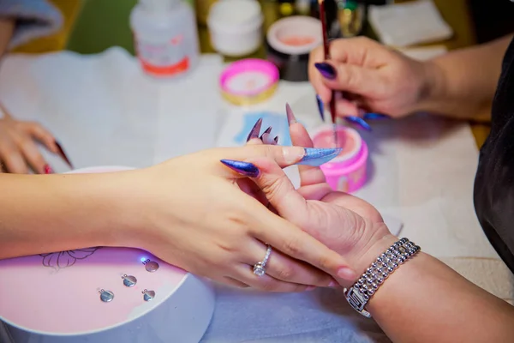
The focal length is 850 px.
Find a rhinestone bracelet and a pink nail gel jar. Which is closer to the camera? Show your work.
Rhinestone bracelet: at (379, 273), depth ≈ 57.0 cm
Pink nail gel jar: at (346, 160), depth ≈ 67.3 cm
Comparison: 57.0 < 67.3
Closer to the camera: rhinestone bracelet
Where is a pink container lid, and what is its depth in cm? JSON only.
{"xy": [248, 77], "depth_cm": 82.0}
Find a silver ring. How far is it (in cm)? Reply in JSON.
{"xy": [263, 262], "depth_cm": 56.0}
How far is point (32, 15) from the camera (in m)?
0.841
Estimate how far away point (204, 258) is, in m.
0.562
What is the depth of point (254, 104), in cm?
79.2
